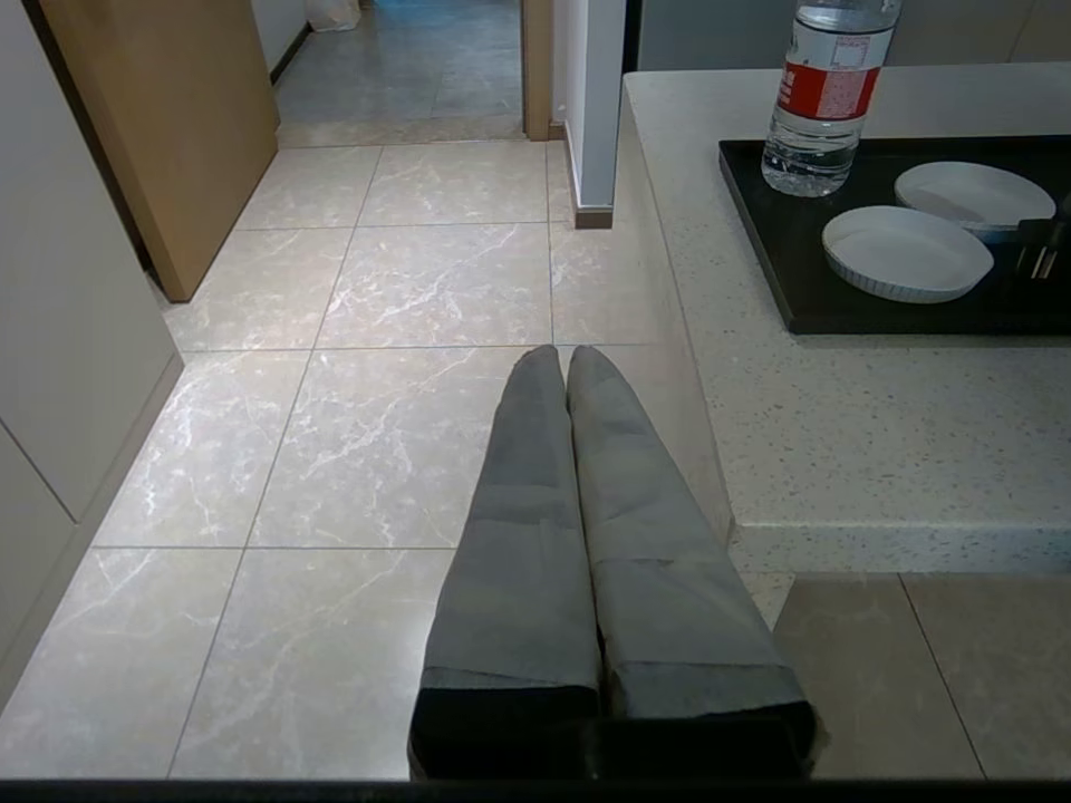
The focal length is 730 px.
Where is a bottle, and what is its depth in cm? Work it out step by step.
Position in the image: (839, 42)
Endpoints: (781, 82), (868, 102)
Apparent span = √((868 - 781)² + (102 - 82)²) = 89 px
True span ≈ 6.1 cm
Distance = focal length · true span / apparent span = 730 · 6.1 / 89 = 50.0 cm
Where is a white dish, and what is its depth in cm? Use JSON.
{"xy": [904, 254], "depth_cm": 48.7}
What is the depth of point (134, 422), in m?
1.583
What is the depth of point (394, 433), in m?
1.653
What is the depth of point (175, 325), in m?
1.991
